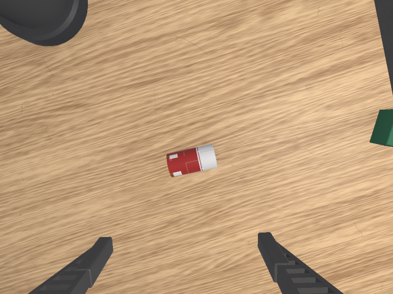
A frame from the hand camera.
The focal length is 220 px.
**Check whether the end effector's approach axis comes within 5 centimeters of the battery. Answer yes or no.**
yes

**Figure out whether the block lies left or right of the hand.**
right

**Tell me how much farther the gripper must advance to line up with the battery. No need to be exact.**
8 centimeters

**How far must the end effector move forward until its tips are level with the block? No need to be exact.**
10 centimeters

